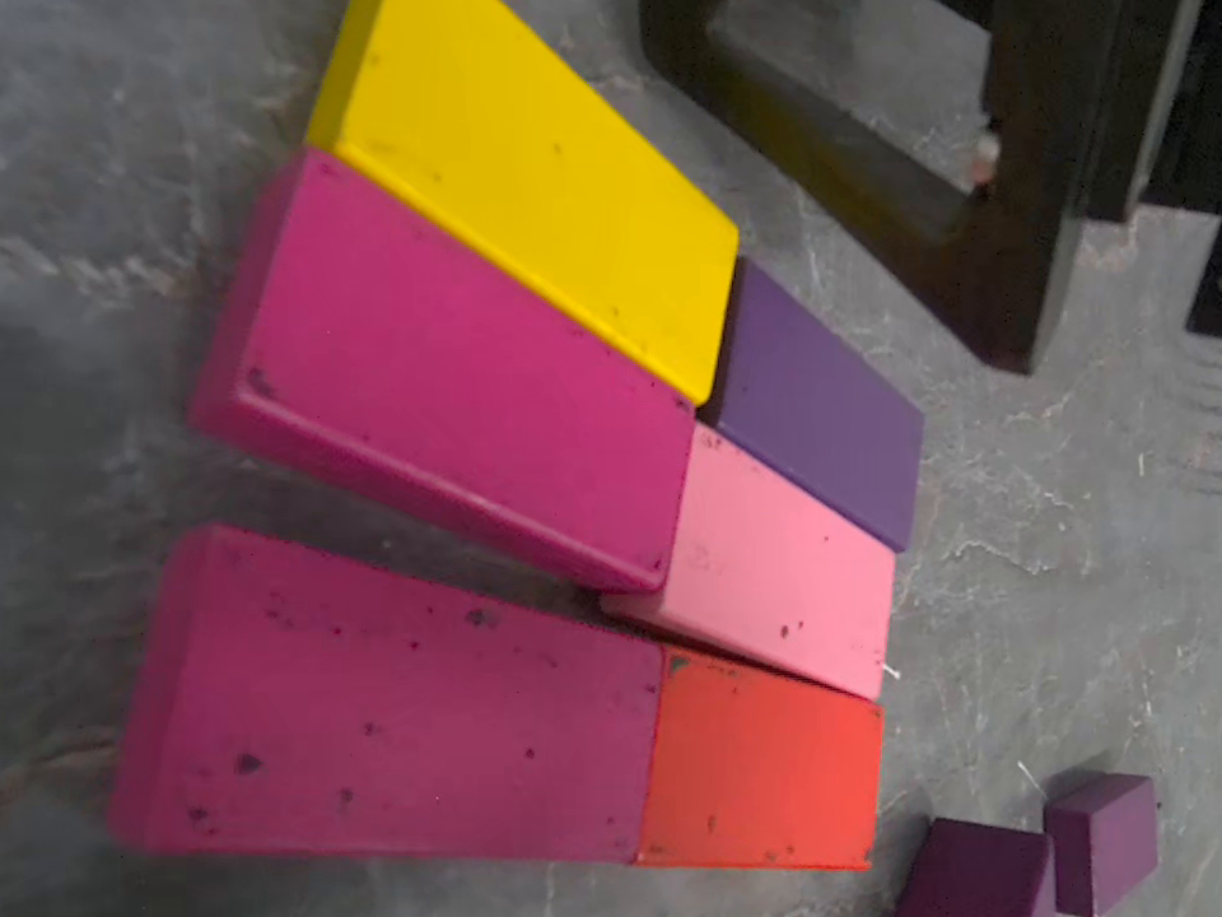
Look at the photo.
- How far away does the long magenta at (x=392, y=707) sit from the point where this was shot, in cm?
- 9.2 cm
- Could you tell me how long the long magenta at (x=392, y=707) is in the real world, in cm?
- 6.0 cm
